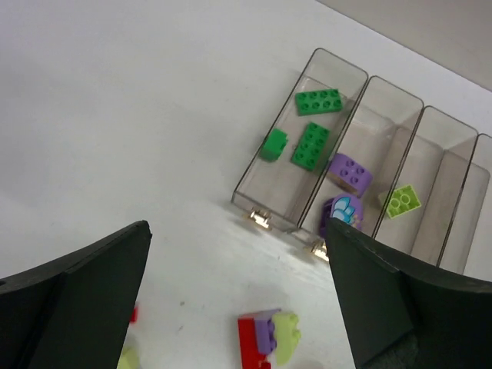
**Were the photo reflected across its vertical midline, where would the green brick located at (320,101) end up, left or right?**
left

**From the camera's perspective, if the gripper moves sideways to knock the green lego located at (308,151) aside, is the gripper side farthest from the green lego located at (308,151) its left or right?**
left

